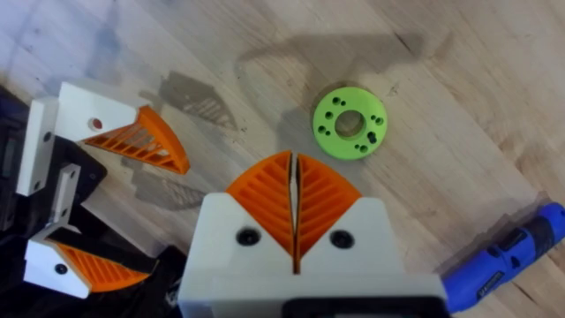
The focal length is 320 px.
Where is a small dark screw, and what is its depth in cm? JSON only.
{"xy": [342, 239], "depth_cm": 12.7}
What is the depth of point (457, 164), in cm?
41.8
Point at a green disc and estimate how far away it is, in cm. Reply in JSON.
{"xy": [348, 98], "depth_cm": 37.8}
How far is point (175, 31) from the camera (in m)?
0.381
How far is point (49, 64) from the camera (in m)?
0.399
